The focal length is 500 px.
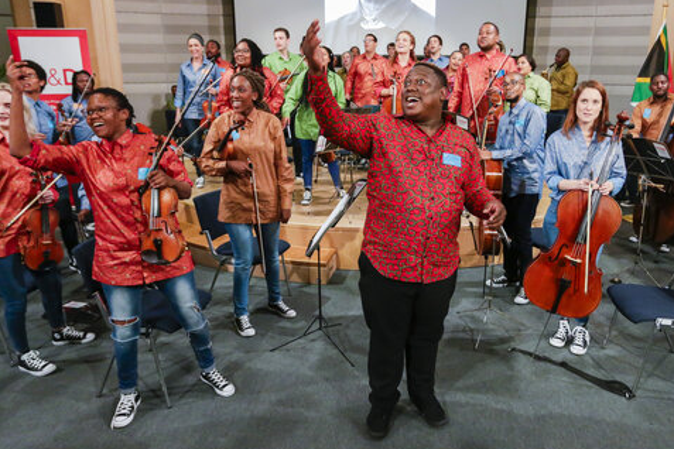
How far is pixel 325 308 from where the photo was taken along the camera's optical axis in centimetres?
404

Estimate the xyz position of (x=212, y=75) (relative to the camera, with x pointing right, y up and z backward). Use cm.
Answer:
(-141, 172, -594)

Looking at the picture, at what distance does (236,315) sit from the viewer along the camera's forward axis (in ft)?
12.0

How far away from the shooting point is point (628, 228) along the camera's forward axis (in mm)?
5784

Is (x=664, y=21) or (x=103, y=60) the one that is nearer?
(x=664, y=21)

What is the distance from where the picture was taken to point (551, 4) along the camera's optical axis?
9318 mm

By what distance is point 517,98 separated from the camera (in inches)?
142

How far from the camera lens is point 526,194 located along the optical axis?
148 inches

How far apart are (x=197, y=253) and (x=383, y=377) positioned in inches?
127

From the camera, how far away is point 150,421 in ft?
9.03

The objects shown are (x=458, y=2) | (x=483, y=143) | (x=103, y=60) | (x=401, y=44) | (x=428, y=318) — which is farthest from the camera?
(x=458, y=2)

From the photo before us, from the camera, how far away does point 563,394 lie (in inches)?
111

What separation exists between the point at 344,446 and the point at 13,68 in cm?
224

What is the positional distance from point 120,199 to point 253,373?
4.56 ft

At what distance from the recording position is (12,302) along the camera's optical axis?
3116 millimetres

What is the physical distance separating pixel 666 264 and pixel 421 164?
13.0 ft

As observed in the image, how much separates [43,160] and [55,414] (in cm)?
146

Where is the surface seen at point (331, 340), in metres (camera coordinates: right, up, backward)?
(-0.03, -0.81, -3.51)

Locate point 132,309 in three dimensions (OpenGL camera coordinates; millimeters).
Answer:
(-981, -415, -2545)

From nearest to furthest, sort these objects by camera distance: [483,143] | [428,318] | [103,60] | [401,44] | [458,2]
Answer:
[428,318] < [483,143] < [401,44] < [103,60] < [458,2]

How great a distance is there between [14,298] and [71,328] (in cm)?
65

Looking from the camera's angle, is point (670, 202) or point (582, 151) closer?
point (582, 151)
